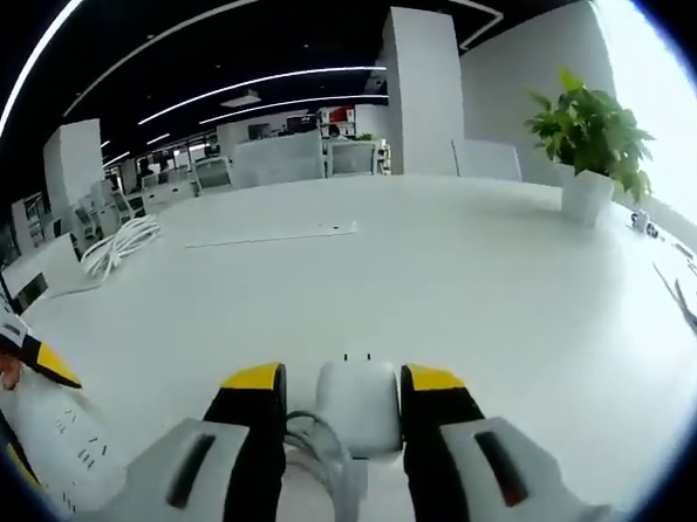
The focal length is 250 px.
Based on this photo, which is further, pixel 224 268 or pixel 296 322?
pixel 224 268

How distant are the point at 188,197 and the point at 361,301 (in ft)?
9.078

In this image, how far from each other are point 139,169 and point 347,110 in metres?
4.623

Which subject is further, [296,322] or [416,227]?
[416,227]

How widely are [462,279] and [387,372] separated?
160 mm

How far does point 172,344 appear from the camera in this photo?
0.524 feet

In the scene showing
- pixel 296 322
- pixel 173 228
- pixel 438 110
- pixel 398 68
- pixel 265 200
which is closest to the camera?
pixel 296 322

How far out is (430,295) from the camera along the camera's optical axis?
8.28 inches

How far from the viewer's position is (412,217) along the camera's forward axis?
0.412 m

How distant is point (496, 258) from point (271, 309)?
0.257 metres

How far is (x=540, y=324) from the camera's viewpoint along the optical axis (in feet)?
0.510

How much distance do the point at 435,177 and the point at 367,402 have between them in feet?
2.940

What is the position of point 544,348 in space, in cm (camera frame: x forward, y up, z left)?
(13.4, -6.5, -14.7)

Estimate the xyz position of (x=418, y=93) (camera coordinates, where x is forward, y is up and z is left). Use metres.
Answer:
(2.074, 1.754, -0.742)

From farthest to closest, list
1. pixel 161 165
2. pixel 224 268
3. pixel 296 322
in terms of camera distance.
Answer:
pixel 161 165 → pixel 224 268 → pixel 296 322

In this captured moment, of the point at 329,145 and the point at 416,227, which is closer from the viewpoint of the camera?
the point at 416,227

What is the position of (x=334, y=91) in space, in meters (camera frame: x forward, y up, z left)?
(4.516, 3.724, 0.290)

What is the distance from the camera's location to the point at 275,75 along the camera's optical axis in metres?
3.737

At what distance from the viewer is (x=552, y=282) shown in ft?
0.671

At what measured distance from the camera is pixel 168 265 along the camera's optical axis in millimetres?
301

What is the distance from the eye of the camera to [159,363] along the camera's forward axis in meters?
0.139

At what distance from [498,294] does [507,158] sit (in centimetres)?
129.3

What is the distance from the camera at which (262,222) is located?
43.9cm
